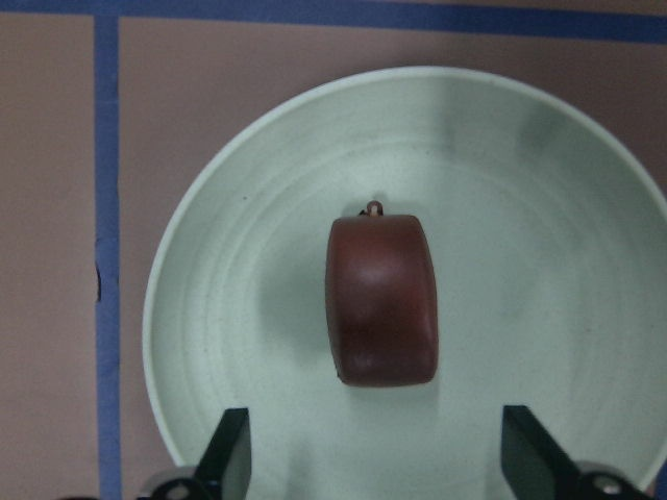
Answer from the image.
Measured from the camera, is pixel column 331, row 323 farther than pixel column 420, row 197? Write 1 for yes and 0 for no. -> 0
Distance of pixel column 440, row 263 from the lens (cm)? -> 19.1
How far away from the viewer does pixel column 34, row 232 sit (cm)? -> 19.9
Depth estimate for pixel column 268, row 170, please. Use cm. -> 17.8
camera-to-pixel column 440, row 217 minus camera-to-pixel column 379, row 82 (cm)? -> 2.8
Quick check: how far is pixel column 440, row 263 from pixel column 268, row 170 (cm)? -> 7.6
